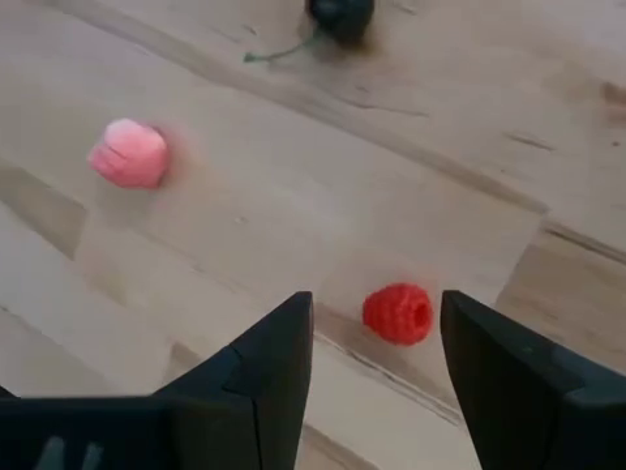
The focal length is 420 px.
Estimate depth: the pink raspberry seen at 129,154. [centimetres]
18.3 centimetres
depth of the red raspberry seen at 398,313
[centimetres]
15.3 centimetres
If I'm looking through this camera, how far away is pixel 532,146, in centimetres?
14.3 centimetres
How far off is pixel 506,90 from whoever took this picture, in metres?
0.144 metres
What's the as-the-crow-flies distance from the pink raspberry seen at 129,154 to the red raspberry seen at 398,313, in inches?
5.0 inches
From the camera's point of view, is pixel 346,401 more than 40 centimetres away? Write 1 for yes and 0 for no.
0
